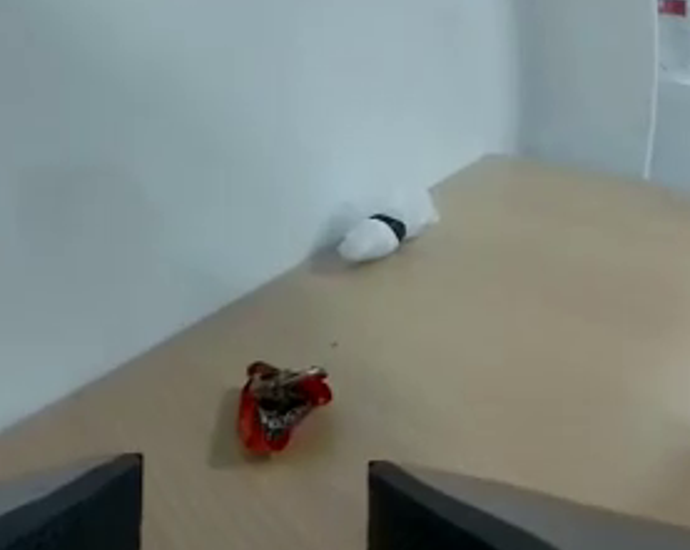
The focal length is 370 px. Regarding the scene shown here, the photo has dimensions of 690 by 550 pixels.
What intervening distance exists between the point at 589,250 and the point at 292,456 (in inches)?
12.66

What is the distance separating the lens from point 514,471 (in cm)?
17.1

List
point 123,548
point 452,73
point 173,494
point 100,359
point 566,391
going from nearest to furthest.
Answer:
point 123,548 → point 173,494 → point 566,391 → point 100,359 → point 452,73

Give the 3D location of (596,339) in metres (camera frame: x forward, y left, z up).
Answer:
(0.241, -0.173, -0.042)

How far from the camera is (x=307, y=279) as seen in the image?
339 mm

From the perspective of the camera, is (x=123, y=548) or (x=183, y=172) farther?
(x=183, y=172)

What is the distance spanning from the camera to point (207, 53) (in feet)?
0.80

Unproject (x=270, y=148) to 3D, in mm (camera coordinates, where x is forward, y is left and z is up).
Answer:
(307, 61, 110)

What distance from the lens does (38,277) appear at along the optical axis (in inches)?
7.61

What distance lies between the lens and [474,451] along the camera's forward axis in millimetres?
182

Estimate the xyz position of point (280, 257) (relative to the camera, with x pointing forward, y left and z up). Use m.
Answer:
(0.348, 0.060, 0.017)

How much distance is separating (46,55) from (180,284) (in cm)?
19.2

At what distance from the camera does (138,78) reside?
0.21m

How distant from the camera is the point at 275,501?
163 millimetres

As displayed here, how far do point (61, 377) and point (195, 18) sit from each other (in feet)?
0.94

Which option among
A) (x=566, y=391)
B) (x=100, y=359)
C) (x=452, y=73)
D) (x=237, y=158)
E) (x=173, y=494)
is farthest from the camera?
(x=452, y=73)

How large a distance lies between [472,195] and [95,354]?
453 millimetres

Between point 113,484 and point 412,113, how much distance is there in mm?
471

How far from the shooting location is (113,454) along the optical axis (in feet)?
0.59

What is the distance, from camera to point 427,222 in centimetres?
36.4

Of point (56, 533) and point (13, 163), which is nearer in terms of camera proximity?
point (56, 533)

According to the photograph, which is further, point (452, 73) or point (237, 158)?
point (452, 73)

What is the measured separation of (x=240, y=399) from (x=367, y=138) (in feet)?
1.00
